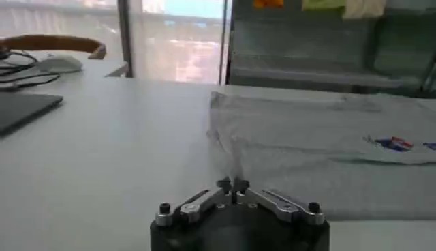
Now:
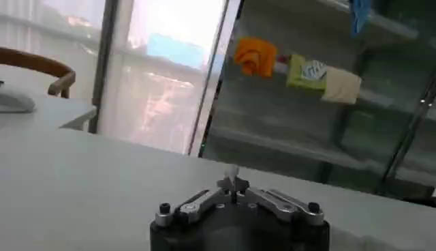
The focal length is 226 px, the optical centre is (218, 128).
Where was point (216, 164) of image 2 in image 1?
[234, 87]
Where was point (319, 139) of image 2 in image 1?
[348, 65]
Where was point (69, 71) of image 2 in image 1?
[99, 45]
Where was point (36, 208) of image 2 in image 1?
[104, 115]
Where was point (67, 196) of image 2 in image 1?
[121, 110]
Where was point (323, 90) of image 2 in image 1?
[343, 7]
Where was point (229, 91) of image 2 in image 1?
[247, 32]
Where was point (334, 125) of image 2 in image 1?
[365, 47]
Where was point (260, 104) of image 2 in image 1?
[281, 40]
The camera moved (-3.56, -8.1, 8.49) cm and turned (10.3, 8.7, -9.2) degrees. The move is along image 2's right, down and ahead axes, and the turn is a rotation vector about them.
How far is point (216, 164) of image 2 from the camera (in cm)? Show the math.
Same point in image 1: (234, 87)
Lens distortion: small
Without the rotation = (234, 87) rotated by (-10.3, -8.7, 9.2) degrees = (203, 128)
Parallax in y = 128 - 164 = -36 px
Pixels from centre = 128 - 128 = 0 px
Depth = (focal length * move down - pixels from centre * move ahead) / parallax = (226 * (-8.1) - 0 * 8.49) / (-36) = (-1830.6 - 0) / (-36) = -1830.6 / (-36) = 50.8 cm
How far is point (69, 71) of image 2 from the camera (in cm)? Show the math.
Same point in image 1: (99, 45)
Lens distortion: small
Without the rotation = (99, 45) rotated by (-10.3, -8.7, 9.2) degrees = (73, 62)
Parallax in y = 62 - 71 = -9 px, too small to triangulate
Depth ~ 127.8 cm
